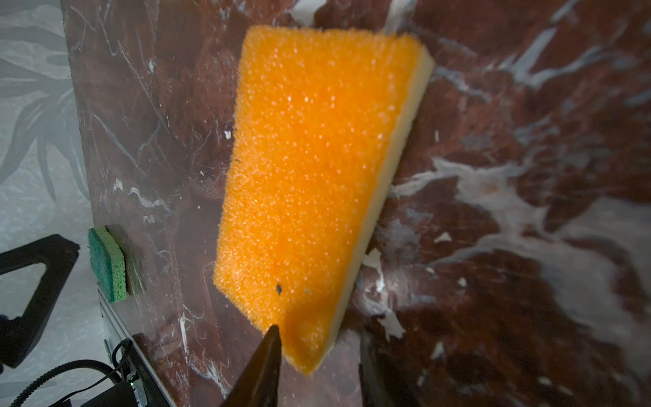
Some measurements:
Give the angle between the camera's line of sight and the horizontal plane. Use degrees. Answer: About 54°
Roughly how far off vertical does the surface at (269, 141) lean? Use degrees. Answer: About 88°
